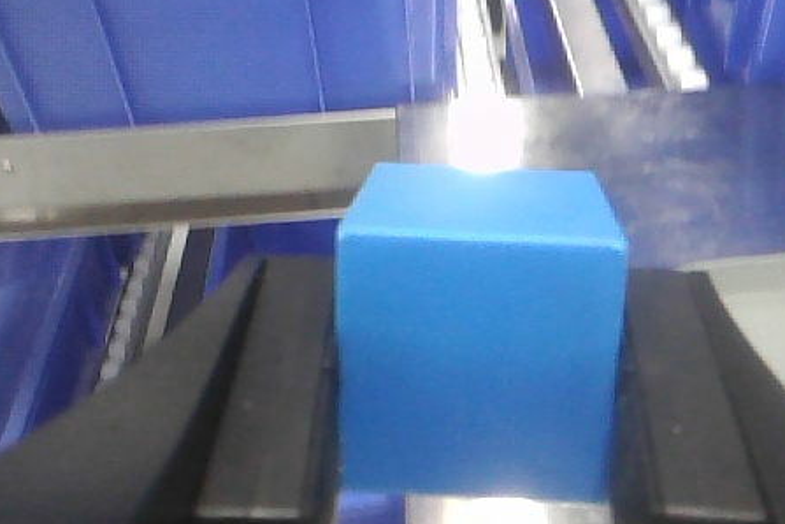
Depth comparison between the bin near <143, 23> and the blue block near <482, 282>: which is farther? the bin
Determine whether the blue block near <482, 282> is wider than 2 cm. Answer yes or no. yes
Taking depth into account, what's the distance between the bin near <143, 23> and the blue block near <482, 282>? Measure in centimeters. 50.8 cm
